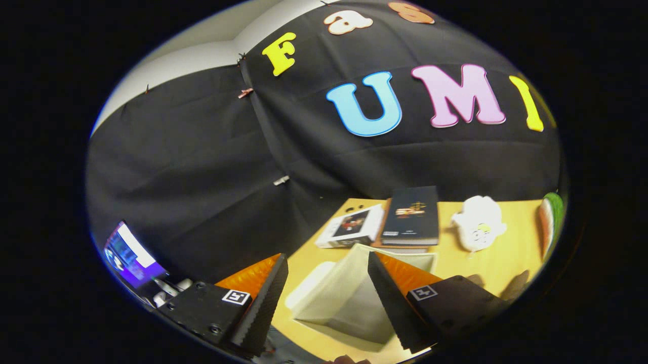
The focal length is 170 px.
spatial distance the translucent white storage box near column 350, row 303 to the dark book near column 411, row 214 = 13.3in
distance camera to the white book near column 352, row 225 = 22.3in
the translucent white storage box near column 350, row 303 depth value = 13.1in
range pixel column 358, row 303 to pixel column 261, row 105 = 48.2in
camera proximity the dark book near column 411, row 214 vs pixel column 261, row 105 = the dark book near column 411, row 214
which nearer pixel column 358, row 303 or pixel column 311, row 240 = pixel column 358, row 303
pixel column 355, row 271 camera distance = 13.6in
